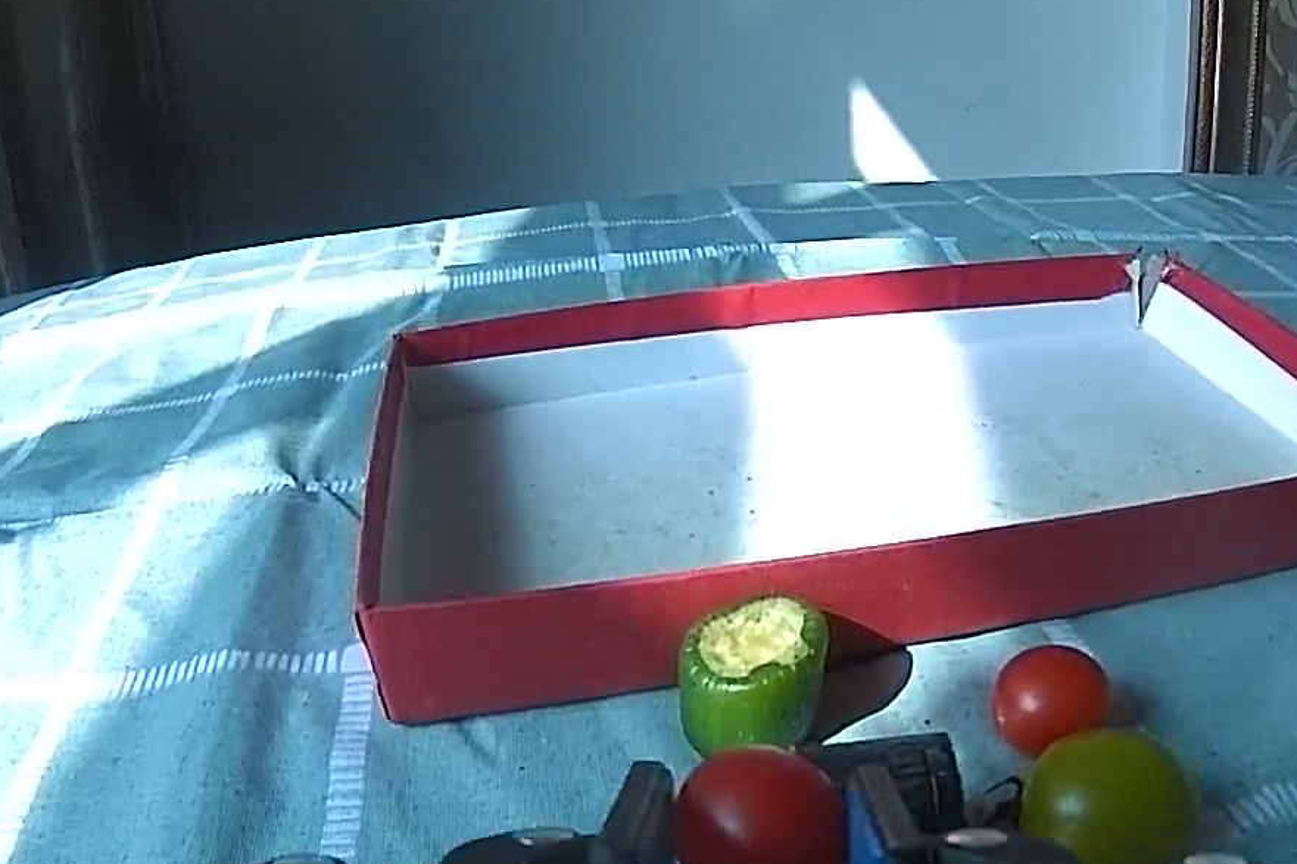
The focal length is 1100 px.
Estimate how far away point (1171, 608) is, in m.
0.290
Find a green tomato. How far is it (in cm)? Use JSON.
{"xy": [1109, 795], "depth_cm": 19.3}
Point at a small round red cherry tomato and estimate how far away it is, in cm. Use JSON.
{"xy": [1053, 695], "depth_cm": 23.4}
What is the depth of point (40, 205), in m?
1.027
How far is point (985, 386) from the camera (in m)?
0.416
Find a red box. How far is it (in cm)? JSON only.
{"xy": [995, 443], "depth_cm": 37.7}
